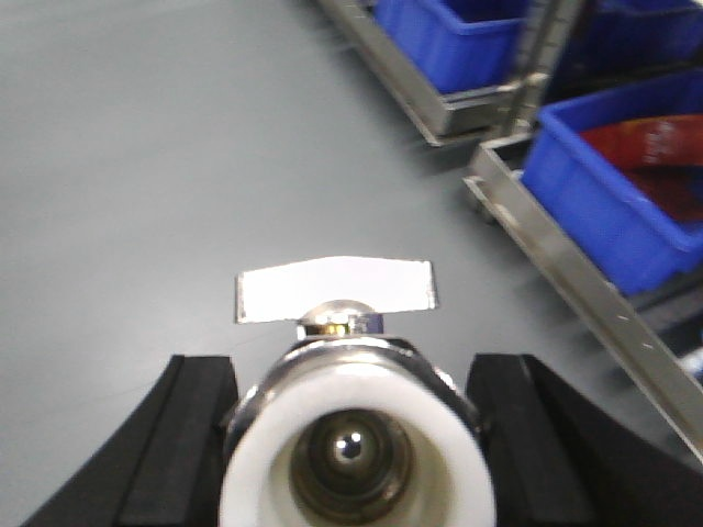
[request] Is the blue box at (593,198) less than 0.4m out from the lens?
Options: No | Yes
[reply] No
[request] Estimate depth: point (460,69).
Options: 2.4m | 7.8m | 4.3m | 1.3m
[reply] 1.3m
[request] If I'm looking through this camera, how far away is point (436,54)?
Options: 0.7m | 1.3m
[reply] 1.3m
